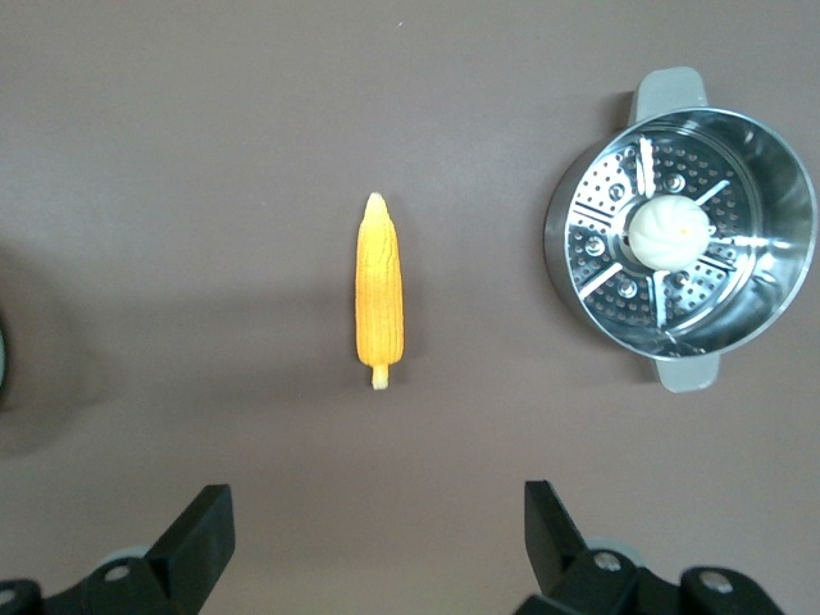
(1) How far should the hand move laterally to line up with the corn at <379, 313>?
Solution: 0.8 inches left
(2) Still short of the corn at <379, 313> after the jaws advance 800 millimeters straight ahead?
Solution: no
